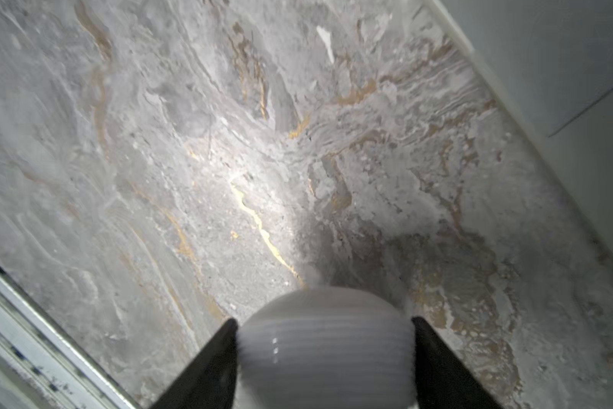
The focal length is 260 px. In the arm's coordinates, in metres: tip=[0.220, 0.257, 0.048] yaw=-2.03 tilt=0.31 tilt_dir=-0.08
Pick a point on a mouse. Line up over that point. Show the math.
Mouse: pixel (325, 354)
Spot straight below the gripper: (327, 336)
Error right in the picture ≈ 0.002 m
Error up in the picture ≈ 0.012 m, ignoring height (the point only appears below the landing spot because of the viewpoint)
Picture right, in the arm's axes = (cos(yaw), sin(yaw)) = (cos(-2.03), sin(-2.03)) = (-0.443, -0.896)
Picture up, in the arm's axes = (-sin(yaw), cos(yaw)) = (0.896, -0.443)
Move = error right × picture right + error up × picture up = 0.002 × (-0.443, -0.896) + 0.012 × (0.896, -0.443) = (0.010, -0.007) m
Goal = tip + move = (0.220, 0.257) + (0.010, -0.007) = (0.230, 0.250) m
Distance to move = √(0.010² + (-0.007)²) = 0.012 m
Lined up before the move (within 0.02 m)? 0.012 < 0.02, so yes
